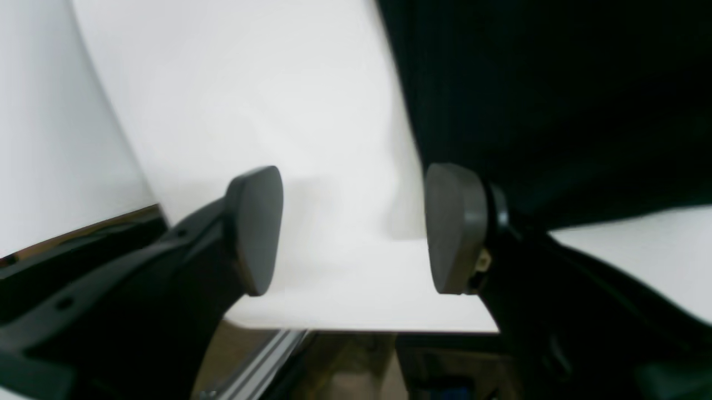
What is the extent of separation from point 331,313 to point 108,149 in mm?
294

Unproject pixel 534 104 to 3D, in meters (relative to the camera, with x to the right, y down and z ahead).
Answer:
(0.086, -0.049, 0.150)

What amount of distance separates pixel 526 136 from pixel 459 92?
0.136 feet

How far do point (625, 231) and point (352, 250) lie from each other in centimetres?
16.2

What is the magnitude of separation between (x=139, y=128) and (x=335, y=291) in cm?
25.0

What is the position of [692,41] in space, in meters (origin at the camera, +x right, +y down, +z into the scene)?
(0.134, -0.066, 0.119)

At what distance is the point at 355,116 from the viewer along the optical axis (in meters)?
0.192

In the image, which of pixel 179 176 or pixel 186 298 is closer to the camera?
pixel 186 298

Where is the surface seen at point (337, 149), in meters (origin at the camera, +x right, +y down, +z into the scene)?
(-0.017, -0.036, 0.205)

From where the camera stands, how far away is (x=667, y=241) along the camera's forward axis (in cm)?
14.7

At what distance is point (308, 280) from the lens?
257 mm

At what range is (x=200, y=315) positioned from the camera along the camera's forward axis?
74 mm

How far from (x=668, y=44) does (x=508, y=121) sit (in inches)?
2.60

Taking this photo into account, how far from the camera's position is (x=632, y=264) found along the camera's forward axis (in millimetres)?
157

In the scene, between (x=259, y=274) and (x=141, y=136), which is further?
(x=141, y=136)

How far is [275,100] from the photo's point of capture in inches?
8.45

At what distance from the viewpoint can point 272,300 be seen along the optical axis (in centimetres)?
28.6

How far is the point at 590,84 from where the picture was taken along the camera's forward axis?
0.138 m

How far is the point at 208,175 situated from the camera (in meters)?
0.271

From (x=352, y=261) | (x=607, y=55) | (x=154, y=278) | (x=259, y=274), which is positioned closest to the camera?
(x=154, y=278)

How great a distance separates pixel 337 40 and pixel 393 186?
96 mm

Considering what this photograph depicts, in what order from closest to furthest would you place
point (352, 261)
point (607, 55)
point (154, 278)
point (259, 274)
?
point (154, 278) < point (259, 274) < point (607, 55) < point (352, 261)

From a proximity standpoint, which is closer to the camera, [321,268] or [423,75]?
[423,75]
